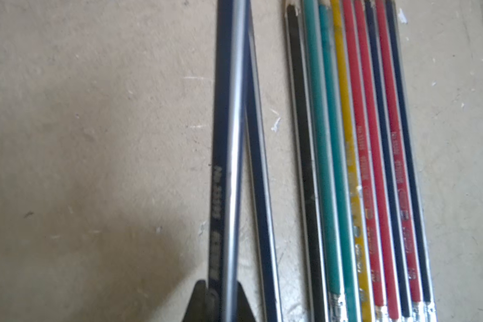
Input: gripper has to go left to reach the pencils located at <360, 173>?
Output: No
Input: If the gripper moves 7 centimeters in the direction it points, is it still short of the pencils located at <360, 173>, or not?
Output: No
